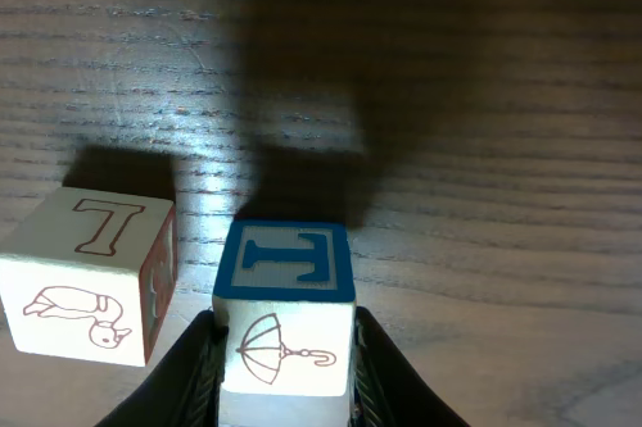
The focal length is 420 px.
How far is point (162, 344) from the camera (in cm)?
13.6
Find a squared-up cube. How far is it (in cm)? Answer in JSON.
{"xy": [85, 266], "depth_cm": 8.5}
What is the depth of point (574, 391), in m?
0.14
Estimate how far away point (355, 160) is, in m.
0.10
